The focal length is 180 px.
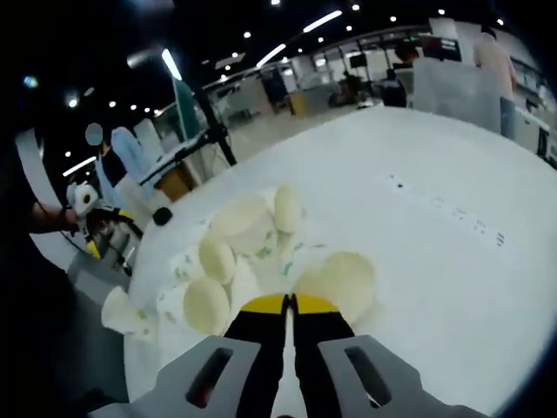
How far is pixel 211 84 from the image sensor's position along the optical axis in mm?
4357

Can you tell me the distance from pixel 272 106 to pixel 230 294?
608.9cm

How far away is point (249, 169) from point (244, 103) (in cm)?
565.3

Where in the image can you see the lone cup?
[122, 312]

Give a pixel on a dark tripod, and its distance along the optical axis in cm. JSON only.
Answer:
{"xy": [215, 132], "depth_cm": 62.9}

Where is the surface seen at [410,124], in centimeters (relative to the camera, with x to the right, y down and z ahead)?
(42.0, -29.8, 48.0)

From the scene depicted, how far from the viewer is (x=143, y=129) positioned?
4.284m

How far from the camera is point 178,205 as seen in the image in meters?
0.544

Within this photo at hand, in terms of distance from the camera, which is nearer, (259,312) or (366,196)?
(259,312)

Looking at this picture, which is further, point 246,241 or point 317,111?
point 317,111

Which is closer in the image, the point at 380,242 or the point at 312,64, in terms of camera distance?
the point at 380,242

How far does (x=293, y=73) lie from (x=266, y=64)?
0.907m

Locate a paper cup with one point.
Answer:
[344, 274]

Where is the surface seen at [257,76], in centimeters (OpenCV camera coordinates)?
(-96.0, -423.3, 457.9)

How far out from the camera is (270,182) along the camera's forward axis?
432mm

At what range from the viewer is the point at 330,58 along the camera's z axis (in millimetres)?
3912

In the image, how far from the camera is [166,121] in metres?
4.550

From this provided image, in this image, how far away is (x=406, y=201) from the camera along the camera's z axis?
0.244 meters

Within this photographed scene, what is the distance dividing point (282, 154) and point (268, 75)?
577.9 cm

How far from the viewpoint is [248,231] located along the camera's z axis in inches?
7.49

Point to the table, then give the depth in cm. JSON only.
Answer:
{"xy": [435, 209], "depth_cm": 21.0}
